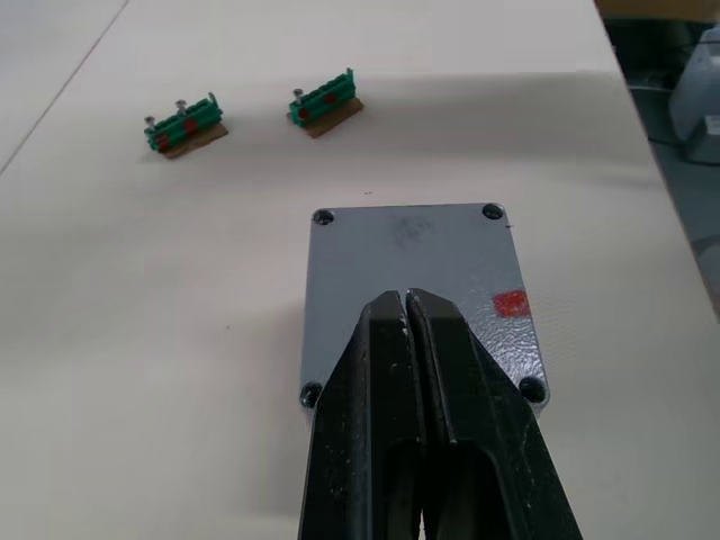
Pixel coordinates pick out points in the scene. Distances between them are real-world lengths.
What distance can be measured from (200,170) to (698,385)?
0.27 metres

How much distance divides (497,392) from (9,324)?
0.804ft

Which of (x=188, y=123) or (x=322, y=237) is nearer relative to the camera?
(x=322, y=237)

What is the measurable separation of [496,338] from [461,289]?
2.0cm

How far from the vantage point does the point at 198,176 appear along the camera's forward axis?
26.3 cm

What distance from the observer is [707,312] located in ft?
0.65

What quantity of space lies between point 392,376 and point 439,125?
0.24 meters

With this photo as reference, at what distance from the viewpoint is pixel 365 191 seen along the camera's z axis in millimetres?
248

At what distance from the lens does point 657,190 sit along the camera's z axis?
0.24 m

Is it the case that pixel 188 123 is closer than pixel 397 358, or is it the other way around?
pixel 397 358

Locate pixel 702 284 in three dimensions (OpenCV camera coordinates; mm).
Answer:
(161, 7, 205)

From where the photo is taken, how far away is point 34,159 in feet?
0.92

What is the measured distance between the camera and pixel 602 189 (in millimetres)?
239

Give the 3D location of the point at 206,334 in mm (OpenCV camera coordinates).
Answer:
(-72, 30, 204)

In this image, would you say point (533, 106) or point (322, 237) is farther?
point (533, 106)

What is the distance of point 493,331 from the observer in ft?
0.45

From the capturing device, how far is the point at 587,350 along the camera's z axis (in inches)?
7.45
